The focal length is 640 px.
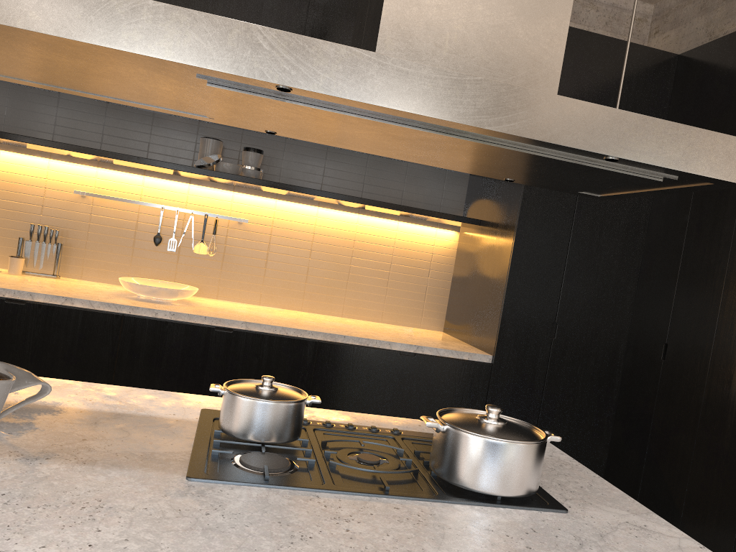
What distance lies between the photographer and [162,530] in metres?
1.01

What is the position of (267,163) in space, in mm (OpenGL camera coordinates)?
(-726, 808, -4580)

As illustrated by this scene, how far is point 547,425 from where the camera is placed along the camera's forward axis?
403 cm

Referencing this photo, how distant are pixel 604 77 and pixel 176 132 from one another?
2857 mm

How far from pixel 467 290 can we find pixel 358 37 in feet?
10.6

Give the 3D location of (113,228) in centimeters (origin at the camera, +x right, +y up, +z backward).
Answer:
(-175, 33, -440)

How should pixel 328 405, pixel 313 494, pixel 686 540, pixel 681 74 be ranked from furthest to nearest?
pixel 681 74 → pixel 328 405 → pixel 686 540 → pixel 313 494

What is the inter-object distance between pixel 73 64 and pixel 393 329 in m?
3.47

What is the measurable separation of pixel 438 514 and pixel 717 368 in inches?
105

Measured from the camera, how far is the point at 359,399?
3778mm

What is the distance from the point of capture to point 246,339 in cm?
363

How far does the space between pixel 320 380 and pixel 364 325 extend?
0.81 meters

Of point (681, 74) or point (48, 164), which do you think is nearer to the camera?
point (681, 74)

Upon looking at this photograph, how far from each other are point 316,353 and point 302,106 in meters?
2.64

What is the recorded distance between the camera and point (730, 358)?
3256 mm

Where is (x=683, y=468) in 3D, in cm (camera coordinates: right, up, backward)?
(171, -105, -345)

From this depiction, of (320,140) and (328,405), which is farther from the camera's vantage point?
(328,405)

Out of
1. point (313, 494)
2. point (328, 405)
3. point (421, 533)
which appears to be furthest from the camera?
point (328, 405)

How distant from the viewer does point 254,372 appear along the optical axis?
365cm

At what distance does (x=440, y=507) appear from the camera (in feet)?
4.28

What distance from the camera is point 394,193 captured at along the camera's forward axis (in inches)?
188

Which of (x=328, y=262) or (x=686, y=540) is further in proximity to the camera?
(x=328, y=262)

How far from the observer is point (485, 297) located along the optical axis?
4.21 metres
